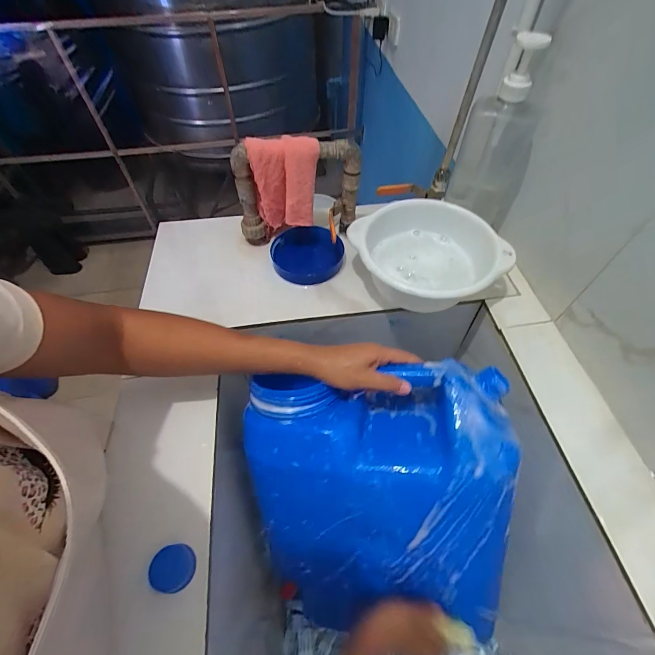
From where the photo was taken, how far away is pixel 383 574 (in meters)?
0.41

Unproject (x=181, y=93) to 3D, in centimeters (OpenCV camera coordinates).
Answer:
(-57.4, -91.5, 132.3)

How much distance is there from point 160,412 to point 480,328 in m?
0.49

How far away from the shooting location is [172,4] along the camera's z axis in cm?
113.7

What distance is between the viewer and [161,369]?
0.37m

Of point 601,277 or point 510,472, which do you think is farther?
point 601,277

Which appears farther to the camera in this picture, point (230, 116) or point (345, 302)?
point (230, 116)

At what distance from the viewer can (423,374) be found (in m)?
0.39

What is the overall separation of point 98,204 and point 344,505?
182.0cm

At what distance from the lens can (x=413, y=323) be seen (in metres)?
0.55

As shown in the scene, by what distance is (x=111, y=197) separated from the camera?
5.235 feet

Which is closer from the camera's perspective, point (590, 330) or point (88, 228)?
point (590, 330)

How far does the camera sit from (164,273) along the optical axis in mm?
568

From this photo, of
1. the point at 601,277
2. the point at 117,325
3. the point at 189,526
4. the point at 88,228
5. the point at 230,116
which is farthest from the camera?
the point at 88,228

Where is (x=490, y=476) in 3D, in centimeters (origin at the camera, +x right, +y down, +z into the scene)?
(16.5, 15.2, 34.1)

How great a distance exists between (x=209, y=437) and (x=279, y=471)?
97mm

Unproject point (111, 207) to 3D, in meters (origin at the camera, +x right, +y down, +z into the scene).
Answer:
(-1.033, -0.571, 1.613)

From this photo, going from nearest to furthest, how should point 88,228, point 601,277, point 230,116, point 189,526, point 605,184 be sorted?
point 189,526 → point 601,277 → point 605,184 → point 230,116 → point 88,228

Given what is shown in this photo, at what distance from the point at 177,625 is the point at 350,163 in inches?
23.06

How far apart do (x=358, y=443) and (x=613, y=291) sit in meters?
0.35

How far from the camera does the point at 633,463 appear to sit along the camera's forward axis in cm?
38.1

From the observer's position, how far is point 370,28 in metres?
1.13

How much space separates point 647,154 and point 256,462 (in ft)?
2.10
